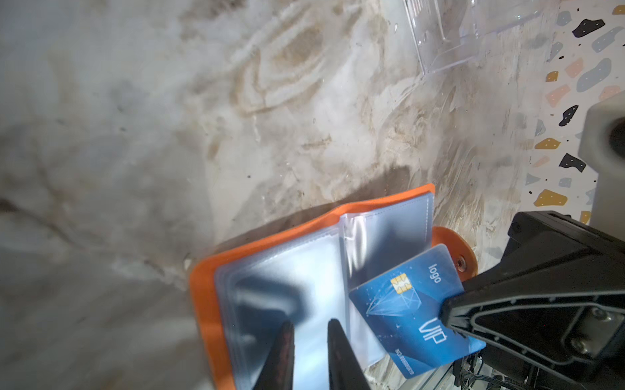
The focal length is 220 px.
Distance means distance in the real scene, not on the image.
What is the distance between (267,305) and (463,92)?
236 mm

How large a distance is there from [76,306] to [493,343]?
185 millimetres

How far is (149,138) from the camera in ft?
0.215

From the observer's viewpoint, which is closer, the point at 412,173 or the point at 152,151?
the point at 152,151

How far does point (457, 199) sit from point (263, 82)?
0.236 meters

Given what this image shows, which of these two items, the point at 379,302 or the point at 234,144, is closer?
the point at 234,144

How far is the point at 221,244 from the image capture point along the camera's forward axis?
0.082 m

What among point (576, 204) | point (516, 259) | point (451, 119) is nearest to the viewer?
point (516, 259)

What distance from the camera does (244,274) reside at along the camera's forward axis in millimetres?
83

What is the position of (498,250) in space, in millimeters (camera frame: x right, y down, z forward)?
(357, 100, 431)

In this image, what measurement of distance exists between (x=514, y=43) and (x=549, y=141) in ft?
1.314

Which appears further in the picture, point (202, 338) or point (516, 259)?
point (516, 259)

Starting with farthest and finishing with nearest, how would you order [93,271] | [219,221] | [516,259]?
[516,259] > [219,221] > [93,271]

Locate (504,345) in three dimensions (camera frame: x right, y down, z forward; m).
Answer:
(0.107, 0.079, 0.123)

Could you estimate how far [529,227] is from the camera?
15.0cm

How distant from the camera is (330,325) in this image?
0.088m

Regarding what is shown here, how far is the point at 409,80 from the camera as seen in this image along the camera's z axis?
151 mm

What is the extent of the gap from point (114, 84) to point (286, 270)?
78 mm

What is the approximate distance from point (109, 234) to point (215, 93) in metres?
0.050

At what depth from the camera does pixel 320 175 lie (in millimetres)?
110

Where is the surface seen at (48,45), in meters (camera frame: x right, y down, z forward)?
(-0.060, -0.032, 0.052)

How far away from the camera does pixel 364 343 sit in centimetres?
13.5

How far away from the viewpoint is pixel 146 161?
0.065 m
